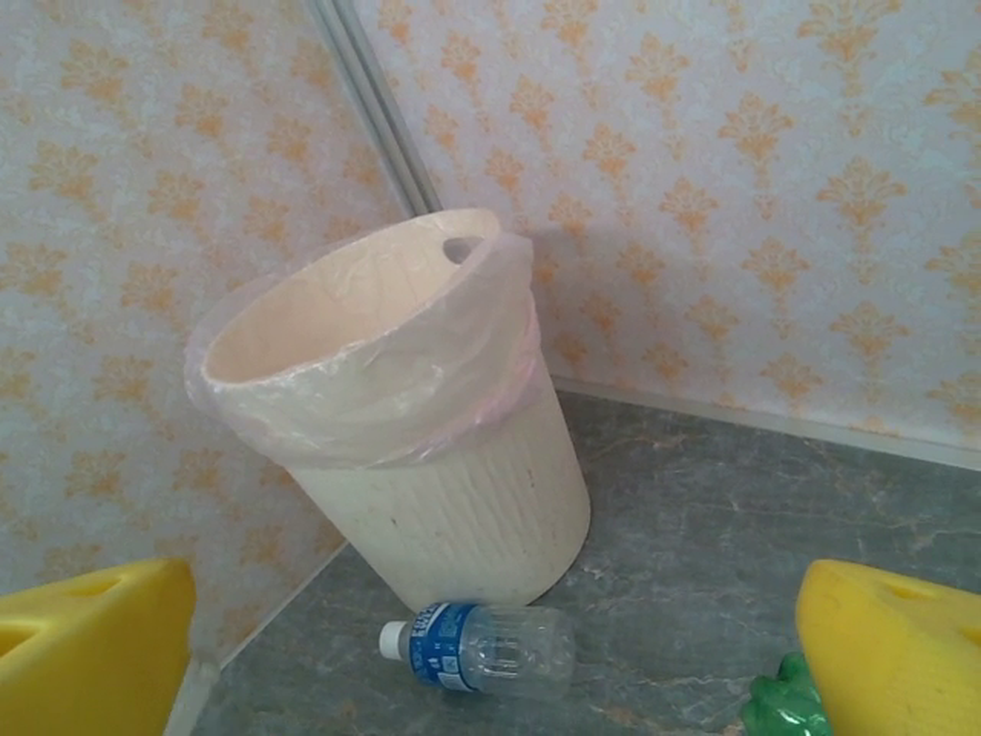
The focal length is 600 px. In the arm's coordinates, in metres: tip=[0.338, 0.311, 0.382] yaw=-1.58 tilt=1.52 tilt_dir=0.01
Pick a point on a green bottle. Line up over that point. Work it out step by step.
Green bottle: pixel (785, 704)
Spot straight below the gripper: below the picture
Error right in the picture ≈ 0.058 m
Error up in the picture ≈ 0.138 m
Picture right, in the arm's axes = (cos(yaw), sin(yaw)) = (cos(-1.58), sin(-1.58)) = (-0.009, -1.000)
Picture up, in the arm's axes = (-sin(yaw), cos(yaw)) = (1.000, -0.009)
Move = error right × picture right + error up × picture up = 0.058 × (-0.009, -1.000) + 0.138 × (1.000, -0.009) = (0.137, -0.059) m
Goal = tip + move = (0.338, 0.311) + (0.137, -0.059) = (0.475, 0.252) m
Length of the move = √(0.137² + (-0.059)²) = 0.149 m
Lined up before the move (within 0.02 m)? 0.149 ≥ 0.02, so no
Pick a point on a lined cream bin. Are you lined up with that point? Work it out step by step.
Lined cream bin: pixel (379, 367)
Spot straight below the gripper: below the picture
Error right in the picture ≈ -0.109 m
Error up in the picture ≈ 0.262 m
Picture right, in the arm's axes = (cos(yaw), sin(yaw)) = (cos(-1.58), sin(-1.58)) = (-0.009, -1.000)
Picture up, in the arm's axes = (-sin(yaw), cos(yaw)) = (1.000, -0.009)
Move = error right × picture right + error up × picture up = -0.109 × (-0.009, -1.000) + 0.262 × (1.000, -0.009) = (0.263, 0.107) m
Goal = tip + move = (0.338, 0.311) + (0.263, 0.107) = (0.601, 0.418) m
Length of the move = √(0.263² + 0.107²) = 0.284 m
Lined up (within 0.02 m)? 0.284 ≥ 0.02, so no
